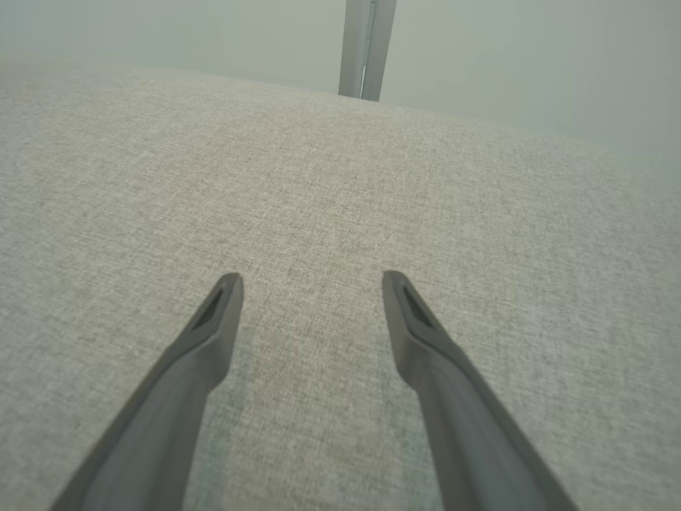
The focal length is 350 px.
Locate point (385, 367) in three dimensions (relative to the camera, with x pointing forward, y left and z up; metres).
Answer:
(0.112, -0.014, -0.035)

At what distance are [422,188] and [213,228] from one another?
0.106m

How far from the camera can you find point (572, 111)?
51.5 cm

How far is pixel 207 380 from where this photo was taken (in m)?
0.078

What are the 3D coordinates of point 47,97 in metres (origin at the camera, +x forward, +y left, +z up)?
(0.224, 0.212, 0.115)

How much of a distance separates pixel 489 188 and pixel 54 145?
244 mm

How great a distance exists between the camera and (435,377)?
78 mm

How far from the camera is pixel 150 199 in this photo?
0.156m

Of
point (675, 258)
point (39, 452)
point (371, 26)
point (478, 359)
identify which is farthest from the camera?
point (371, 26)

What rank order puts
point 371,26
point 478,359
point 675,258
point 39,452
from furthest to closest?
point 371,26 → point 675,258 → point 478,359 → point 39,452

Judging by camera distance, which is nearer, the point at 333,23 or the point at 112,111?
the point at 112,111

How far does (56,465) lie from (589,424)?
0.489 ft

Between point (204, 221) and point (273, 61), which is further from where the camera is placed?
point (273, 61)

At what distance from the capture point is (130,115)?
0.702 feet

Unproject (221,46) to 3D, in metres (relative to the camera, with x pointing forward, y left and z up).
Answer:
(0.554, 0.197, 0.348)

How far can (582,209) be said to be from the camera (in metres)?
0.190

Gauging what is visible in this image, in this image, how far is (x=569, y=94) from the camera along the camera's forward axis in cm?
50.2

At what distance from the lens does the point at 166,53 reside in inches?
22.81

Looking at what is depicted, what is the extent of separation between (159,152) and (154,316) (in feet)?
0.369

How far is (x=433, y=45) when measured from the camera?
1.653 feet

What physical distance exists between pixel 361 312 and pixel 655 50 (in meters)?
0.560

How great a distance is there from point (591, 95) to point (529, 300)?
1.642 ft
